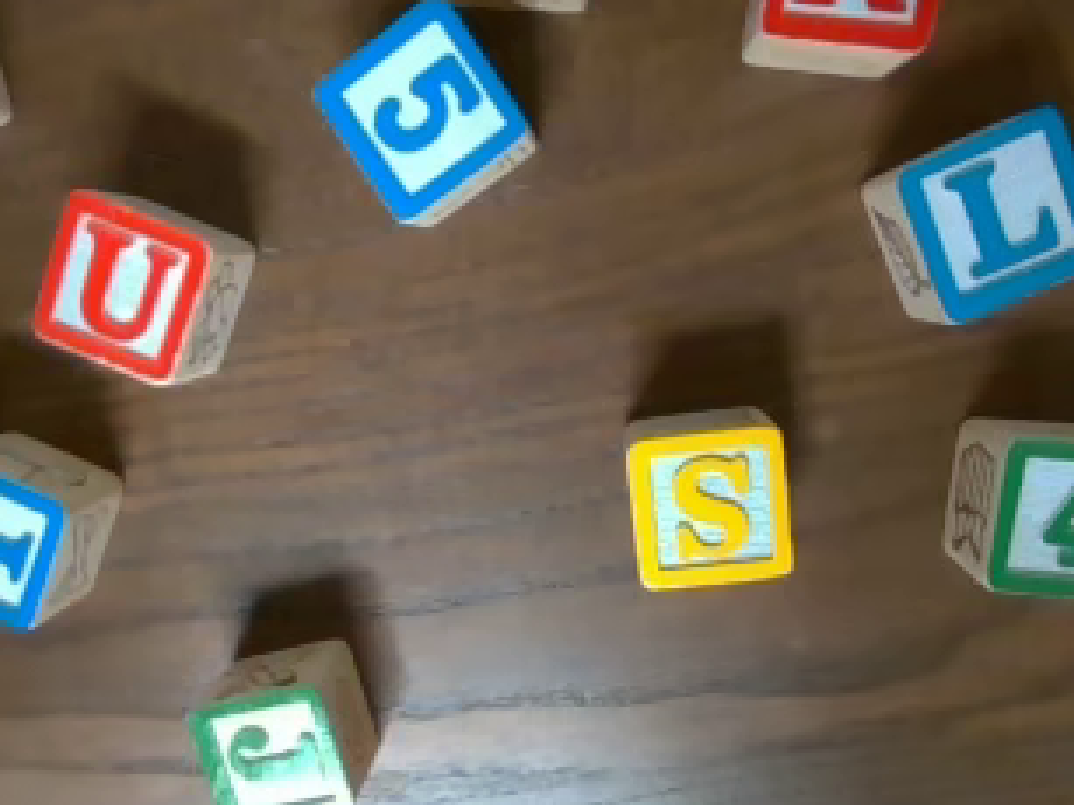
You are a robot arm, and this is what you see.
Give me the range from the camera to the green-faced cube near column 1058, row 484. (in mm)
214 mm
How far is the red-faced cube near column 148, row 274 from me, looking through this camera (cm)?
22.0 cm
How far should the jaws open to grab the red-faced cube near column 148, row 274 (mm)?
36 mm
